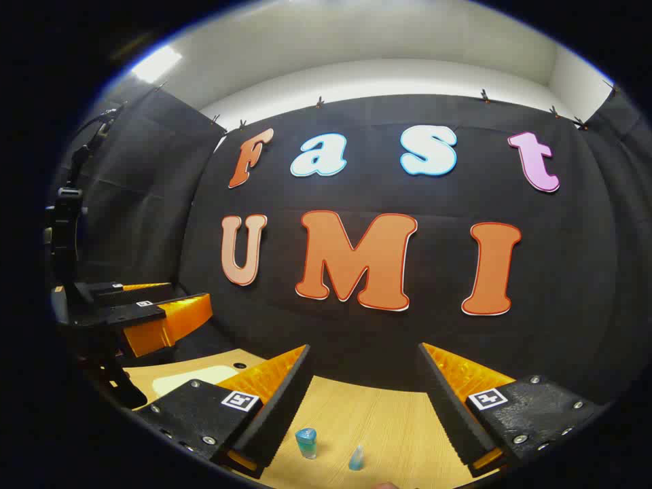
estimated 3D distance, the point at (x=236, y=363) to the point at (x=511, y=120) - 57.9 inches
camera range to the point at (x=523, y=136) - 16.4 inches
depth of the point at (x=262, y=356) - 29.3 inches
nearer to lens (the point at (x=220, y=131) / the point at (x=247, y=238)) - The point at (x=247, y=238)
the point at (x=393, y=230)/the point at (x=236, y=363) closer to camera - The point at (x=393, y=230)
distance camera to the point at (x=511, y=120) - 17.3 inches
the point at (x=262, y=356) / the point at (x=523, y=136) distance - 52.6 inches
